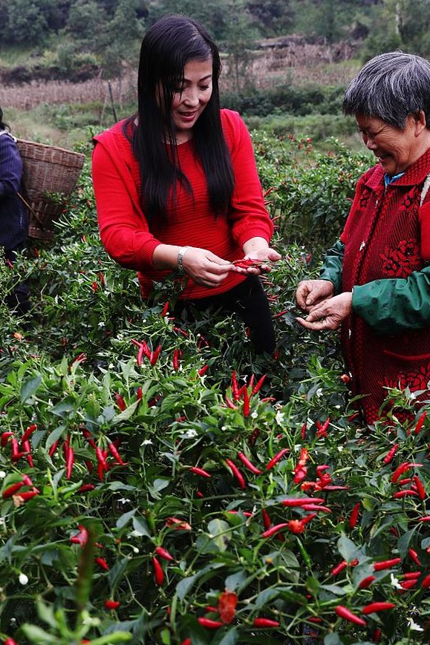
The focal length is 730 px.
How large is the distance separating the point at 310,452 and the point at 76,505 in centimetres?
46

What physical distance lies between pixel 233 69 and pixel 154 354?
2878 centimetres

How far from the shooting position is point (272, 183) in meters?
4.77

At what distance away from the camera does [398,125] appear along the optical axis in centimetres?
190

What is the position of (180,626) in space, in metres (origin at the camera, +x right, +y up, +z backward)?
(-0.05, -0.42, -0.98)

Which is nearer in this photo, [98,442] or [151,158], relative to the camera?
[98,442]

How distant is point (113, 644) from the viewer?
2.94 feet

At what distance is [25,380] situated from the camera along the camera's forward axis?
1480 mm

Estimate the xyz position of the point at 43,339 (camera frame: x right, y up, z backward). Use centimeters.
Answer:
(-65, -7, -275)

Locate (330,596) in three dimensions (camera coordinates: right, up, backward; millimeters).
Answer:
(173, -408, -1073)

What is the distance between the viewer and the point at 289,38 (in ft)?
123

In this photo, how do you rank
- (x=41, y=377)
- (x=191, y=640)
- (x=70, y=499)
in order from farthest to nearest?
1. (x=41, y=377)
2. (x=70, y=499)
3. (x=191, y=640)

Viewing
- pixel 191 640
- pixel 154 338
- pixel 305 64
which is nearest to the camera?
pixel 191 640

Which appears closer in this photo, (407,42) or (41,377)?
(41,377)

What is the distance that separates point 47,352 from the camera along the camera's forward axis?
2.67 m

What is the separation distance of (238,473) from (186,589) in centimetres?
26

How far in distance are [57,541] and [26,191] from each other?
383cm

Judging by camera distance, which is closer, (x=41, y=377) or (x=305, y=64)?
(x=41, y=377)

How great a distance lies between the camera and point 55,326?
2788 mm

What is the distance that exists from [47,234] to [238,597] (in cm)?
396

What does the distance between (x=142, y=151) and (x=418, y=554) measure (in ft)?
5.01

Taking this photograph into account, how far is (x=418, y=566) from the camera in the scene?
121 centimetres

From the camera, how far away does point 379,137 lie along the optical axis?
6.33ft
